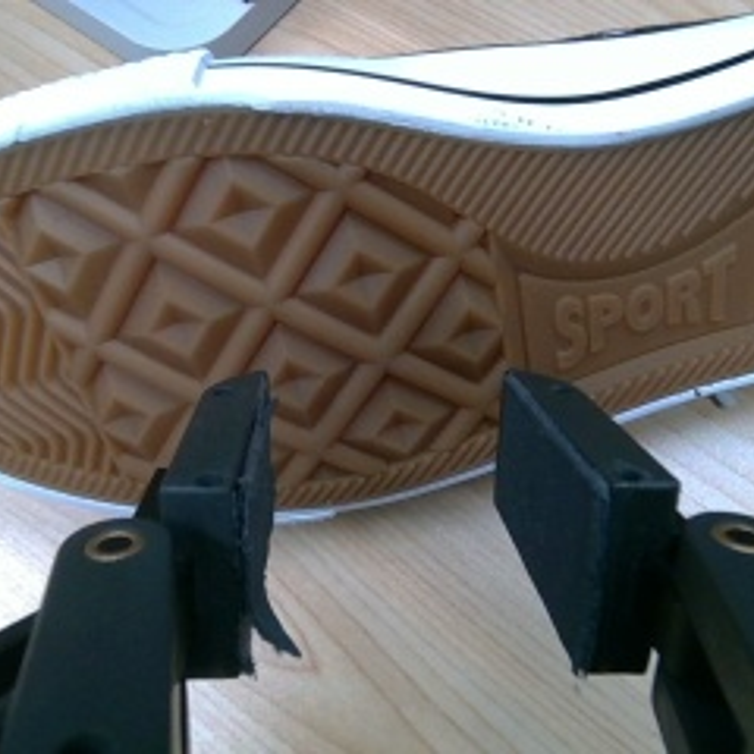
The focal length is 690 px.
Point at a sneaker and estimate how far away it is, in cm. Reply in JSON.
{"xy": [664, 215], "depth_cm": 12.1}
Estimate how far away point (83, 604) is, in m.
0.06
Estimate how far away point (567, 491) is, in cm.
7.9
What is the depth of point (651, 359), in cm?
13.7
